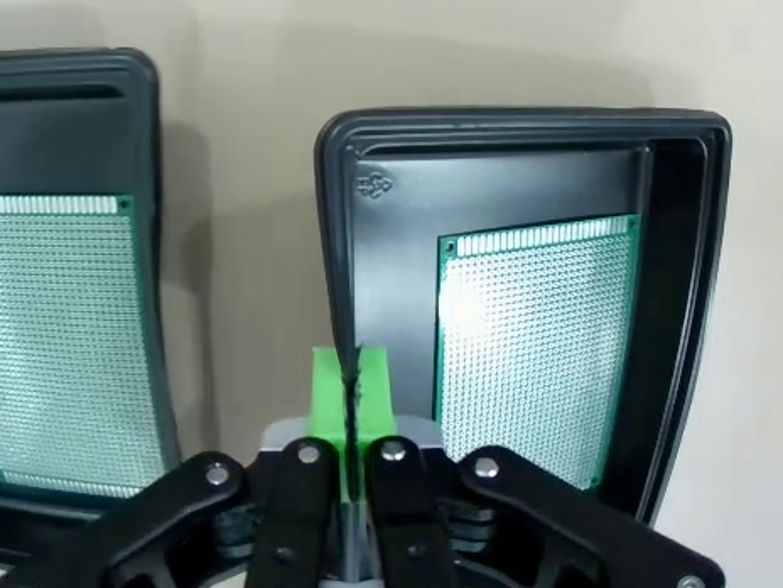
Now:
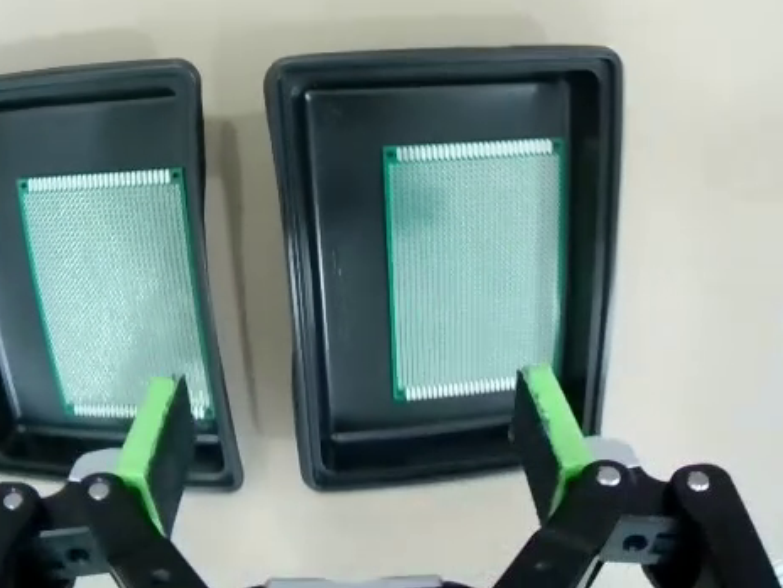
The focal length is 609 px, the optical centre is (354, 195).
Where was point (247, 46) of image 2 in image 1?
[226, 36]
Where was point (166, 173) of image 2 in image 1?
[111, 200]
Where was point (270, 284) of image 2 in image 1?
[244, 345]
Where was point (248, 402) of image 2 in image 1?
hidden
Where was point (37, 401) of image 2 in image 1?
out of view
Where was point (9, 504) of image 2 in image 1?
on the gripper
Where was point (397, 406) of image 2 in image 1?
hidden
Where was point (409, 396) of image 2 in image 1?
hidden
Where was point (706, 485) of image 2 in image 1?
on the gripper
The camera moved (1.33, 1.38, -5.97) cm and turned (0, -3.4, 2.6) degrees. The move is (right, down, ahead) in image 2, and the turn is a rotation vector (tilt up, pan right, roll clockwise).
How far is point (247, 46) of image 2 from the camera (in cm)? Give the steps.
Match in image 1: (226, 36)
Lens distortion: small
With the camera's turn undone = (226, 36) rotated by (0, 3.4, -2.6) degrees = (256, 43)
Disparity in x = 256 - 247 = 9 px, too small to triangulate
Estimated depth ~ 24.4 cm
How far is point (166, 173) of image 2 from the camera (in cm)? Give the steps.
Match in image 1: (111, 200)
Lens distortion: too large to triangulate
Estimated depth ~ 24.9 cm
